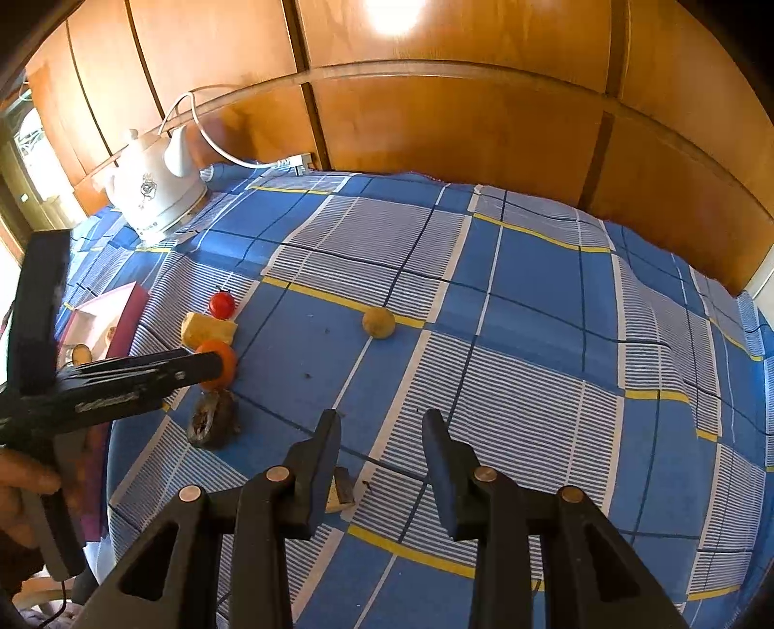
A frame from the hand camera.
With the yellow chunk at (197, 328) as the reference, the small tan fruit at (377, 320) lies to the right in the picture.
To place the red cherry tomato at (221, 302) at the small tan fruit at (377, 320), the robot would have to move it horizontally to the right in the image.
